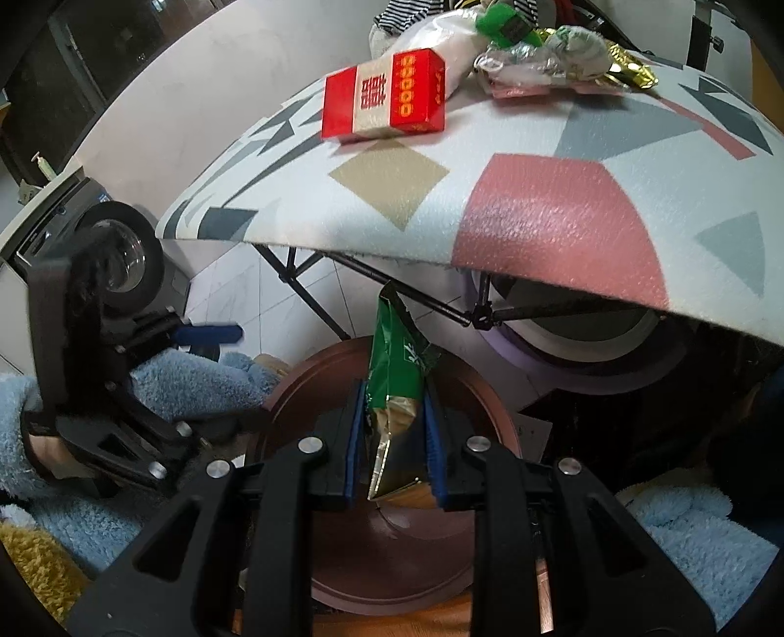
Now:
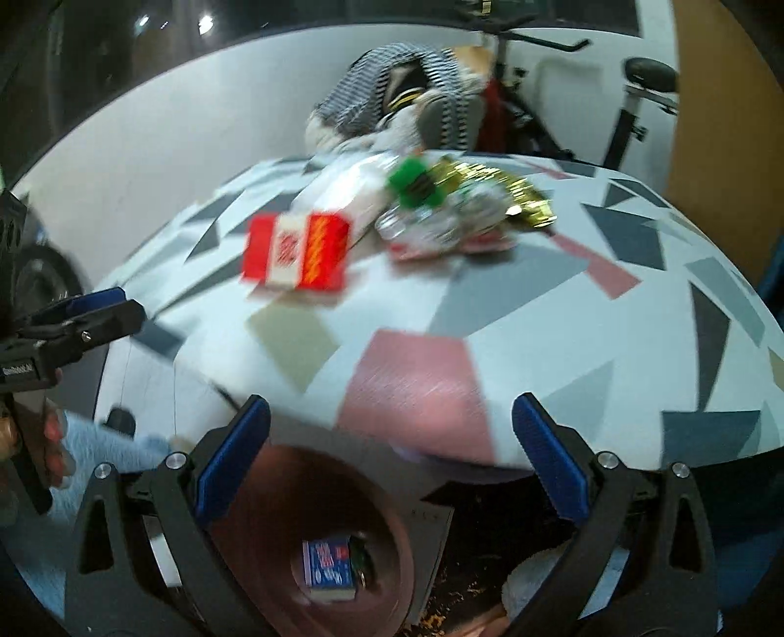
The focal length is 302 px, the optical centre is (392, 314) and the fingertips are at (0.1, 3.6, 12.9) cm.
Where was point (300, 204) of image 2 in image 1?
[380, 58]
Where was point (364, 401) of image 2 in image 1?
[488, 224]
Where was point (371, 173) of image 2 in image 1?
[456, 23]
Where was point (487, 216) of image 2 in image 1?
[593, 59]
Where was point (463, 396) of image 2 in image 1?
[614, 215]
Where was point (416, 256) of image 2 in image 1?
[523, 93]
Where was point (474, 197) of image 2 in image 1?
[575, 34]
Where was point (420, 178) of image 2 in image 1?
[512, 21]
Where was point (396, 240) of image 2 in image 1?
[497, 76]
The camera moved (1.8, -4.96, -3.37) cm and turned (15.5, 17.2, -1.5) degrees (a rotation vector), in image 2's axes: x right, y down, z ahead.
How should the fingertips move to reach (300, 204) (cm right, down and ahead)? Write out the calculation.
Match in image 1: (380, 58)
Lens distortion: too large to triangulate
Depth ≈ 27.3 cm
Right of the camera ≈ -9.1 cm
Down from the camera ≈ -10.8 cm
Offset = (right, down, depth) - fingertips = (-9.1, -10.8, 27.3) - (0.1, 3.6, 12.9) = (-9.2, -14.4, 14.4) cm
Between the fingers? no
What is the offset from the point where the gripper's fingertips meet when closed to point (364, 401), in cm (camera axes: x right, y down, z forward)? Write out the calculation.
Match in image 1: (488, 224)
Lens distortion: too large to triangulate
Depth ≈ 15.7 cm
Right of the camera ≈ -1.5 cm
Down from the camera ≈ 4.7 cm
Offset = (right, down, depth) - fingertips = (-1.5, 4.7, 15.7) - (0.1, 3.6, 12.9) = (-1.6, 1.1, 2.8) cm
Between the fingers? no
